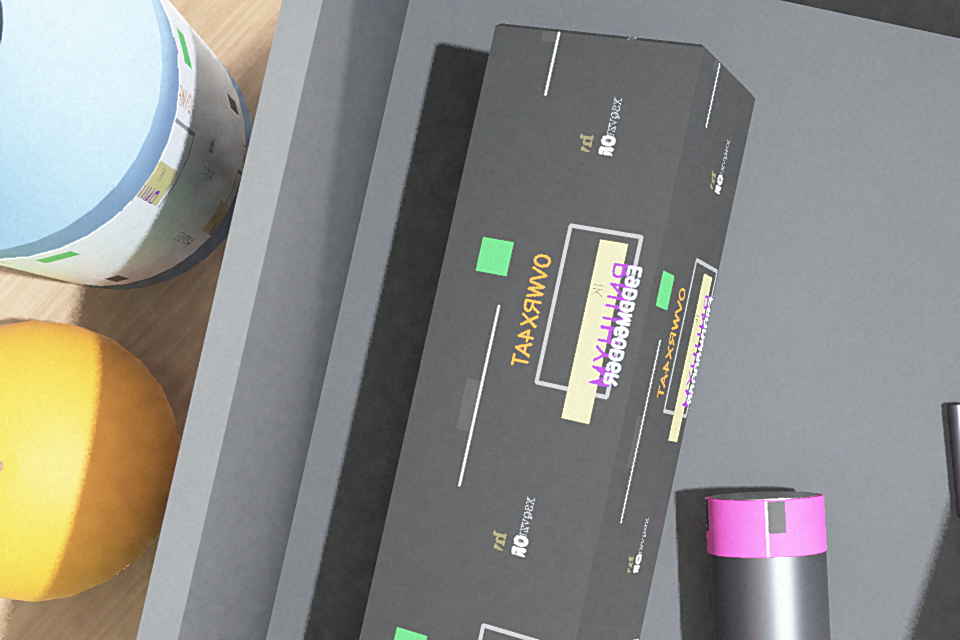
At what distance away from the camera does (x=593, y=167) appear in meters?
0.313

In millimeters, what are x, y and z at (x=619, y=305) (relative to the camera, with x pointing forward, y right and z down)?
(306, 28, -3)

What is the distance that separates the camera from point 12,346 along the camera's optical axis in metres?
0.318

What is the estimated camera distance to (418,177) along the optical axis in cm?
36.1

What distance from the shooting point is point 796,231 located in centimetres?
35.9

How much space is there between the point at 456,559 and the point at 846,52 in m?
0.151

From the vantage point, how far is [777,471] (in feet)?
1.171

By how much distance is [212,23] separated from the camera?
1.203 feet

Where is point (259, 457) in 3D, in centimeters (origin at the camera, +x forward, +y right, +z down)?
(28.5, -4.1, 2.5)

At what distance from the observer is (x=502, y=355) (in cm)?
31.6

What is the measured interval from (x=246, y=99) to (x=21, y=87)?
125 mm

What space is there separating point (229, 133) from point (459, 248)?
5.5cm

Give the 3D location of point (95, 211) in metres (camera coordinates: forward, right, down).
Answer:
(0.267, -0.066, -0.019)

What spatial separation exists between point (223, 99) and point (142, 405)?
0.066m

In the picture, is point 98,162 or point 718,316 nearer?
point 98,162

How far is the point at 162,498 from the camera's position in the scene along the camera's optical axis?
32.8cm

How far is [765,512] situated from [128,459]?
134 millimetres

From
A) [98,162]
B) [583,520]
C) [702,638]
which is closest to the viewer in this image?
[98,162]

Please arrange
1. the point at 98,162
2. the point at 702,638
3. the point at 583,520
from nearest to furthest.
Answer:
1. the point at 98,162
2. the point at 583,520
3. the point at 702,638

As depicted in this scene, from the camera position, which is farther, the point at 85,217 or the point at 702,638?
the point at 702,638

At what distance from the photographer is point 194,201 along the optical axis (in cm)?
31.7

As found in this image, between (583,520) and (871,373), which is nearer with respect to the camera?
(583,520)

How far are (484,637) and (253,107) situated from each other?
0.453 feet
